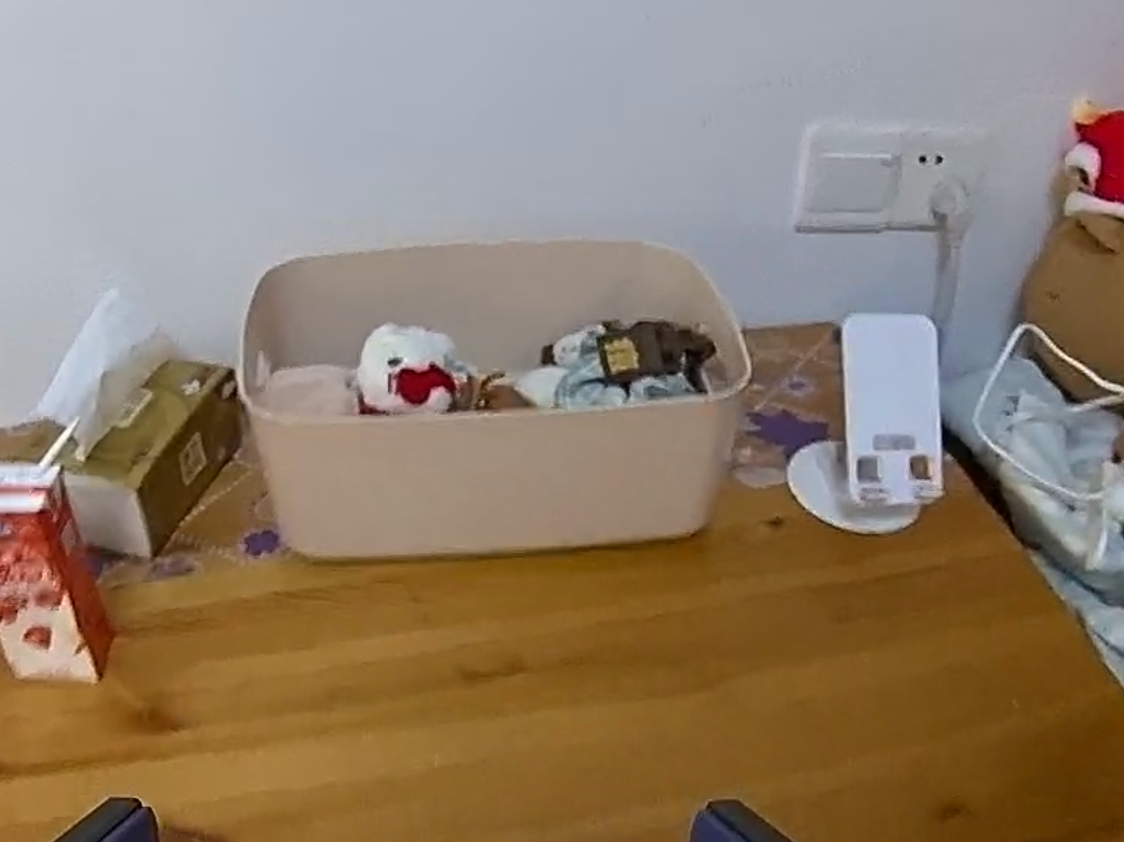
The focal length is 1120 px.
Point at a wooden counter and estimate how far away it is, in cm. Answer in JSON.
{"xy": [505, 742], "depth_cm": 57.0}
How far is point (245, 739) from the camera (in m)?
0.573
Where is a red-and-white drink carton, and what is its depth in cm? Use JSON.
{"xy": [28, 572], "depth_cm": 55.1}
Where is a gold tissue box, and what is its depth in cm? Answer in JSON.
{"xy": [158, 454], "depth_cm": 66.6}
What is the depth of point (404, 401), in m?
0.654
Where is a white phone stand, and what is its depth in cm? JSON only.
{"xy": [881, 440], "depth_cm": 64.3}
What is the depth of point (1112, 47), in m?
0.720
